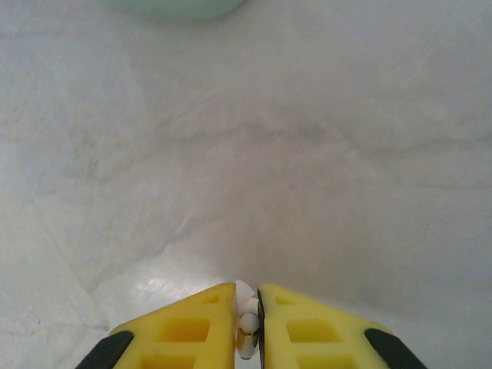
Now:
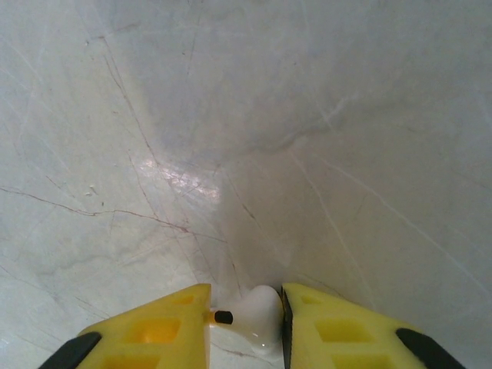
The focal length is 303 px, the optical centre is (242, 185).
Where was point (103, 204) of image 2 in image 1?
[40, 321]
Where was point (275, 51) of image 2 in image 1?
[139, 196]
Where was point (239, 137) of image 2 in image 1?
[130, 251]
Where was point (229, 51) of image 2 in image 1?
[113, 199]
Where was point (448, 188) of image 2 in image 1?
[260, 259]
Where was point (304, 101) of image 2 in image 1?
[163, 221]
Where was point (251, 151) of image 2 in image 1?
[140, 258]
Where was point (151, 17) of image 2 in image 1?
[63, 186]
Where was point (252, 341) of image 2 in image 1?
out of view
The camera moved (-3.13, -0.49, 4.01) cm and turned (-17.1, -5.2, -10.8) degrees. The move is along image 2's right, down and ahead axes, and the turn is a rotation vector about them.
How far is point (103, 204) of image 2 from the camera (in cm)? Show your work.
Same point in image 1: (40, 321)
Lens distortion: small
With the camera's turn undone = (40, 321) rotated by (17.1, 5.2, 10.8) degrees = (77, 187)
Parallax in x = 77 - 103 = -26 px
Pixels from centre = 77 - 242 = -165 px
Depth = (focal length × move right - pixels from centre × move ahead) / parallax = (303 × (-3.13) - (-165) × 4.01) / (-26) = (-948.39 - (-661.65)) / (-26) = -286.74 / (-26) = 11.0 cm
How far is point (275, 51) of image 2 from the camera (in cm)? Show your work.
Same point in image 1: (139, 196)
Lens distortion: small
With the camera's turn undone = (139, 196) rotated by (17.1, 5.2, 10.8) degrees = (174, 87)
Parallax in x = 174 - 275 = -101 px
Pixels from centre = 174 - 242 = -68 px
Depth = (focal length × move right - pixels from centre × move ahead) / parallax = (303 × (-3.13) - (-68) × 4.01) / (-101) = (-948.39 - (-272.68)) / (-101) = -675.71 / (-101) = 6.7 cm
